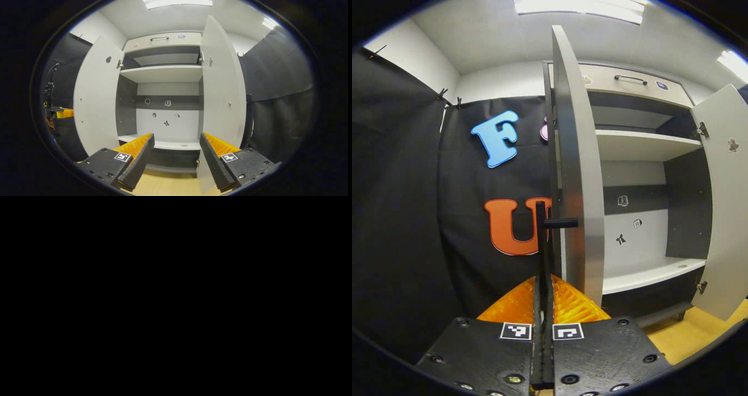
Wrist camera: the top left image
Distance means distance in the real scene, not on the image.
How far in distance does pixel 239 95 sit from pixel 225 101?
55mm

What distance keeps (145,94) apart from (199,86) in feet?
1.432

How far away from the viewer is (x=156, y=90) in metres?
0.719

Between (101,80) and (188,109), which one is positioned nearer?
(101,80)

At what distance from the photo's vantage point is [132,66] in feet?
1.891

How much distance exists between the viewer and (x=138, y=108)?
720 mm

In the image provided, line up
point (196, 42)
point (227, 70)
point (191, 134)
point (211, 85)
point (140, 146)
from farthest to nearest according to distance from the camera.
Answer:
point (191, 134), point (196, 42), point (211, 85), point (227, 70), point (140, 146)

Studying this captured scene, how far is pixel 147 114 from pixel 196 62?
59.9cm

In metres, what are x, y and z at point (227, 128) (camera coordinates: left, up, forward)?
(-0.112, -0.074, 0.159)

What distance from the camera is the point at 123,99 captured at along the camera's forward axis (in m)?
0.528

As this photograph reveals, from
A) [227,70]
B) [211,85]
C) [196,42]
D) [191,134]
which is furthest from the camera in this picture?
[191,134]

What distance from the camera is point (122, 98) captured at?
1.672ft

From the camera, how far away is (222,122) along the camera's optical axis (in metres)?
0.188

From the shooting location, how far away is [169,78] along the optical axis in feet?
1.953

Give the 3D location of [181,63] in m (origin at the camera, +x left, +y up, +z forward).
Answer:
(-0.054, 0.307, 0.664)

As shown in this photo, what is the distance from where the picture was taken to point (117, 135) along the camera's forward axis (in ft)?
1.415

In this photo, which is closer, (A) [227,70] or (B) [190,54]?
(A) [227,70]

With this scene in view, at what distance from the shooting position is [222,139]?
0.170 metres

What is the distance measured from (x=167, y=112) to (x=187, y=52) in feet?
1.665

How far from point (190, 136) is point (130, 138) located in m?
0.446

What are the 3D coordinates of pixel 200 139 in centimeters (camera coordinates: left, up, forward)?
(-4.6, -8.1, 13.6)

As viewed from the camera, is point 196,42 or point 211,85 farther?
point 196,42

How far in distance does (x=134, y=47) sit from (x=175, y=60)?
0.313 m
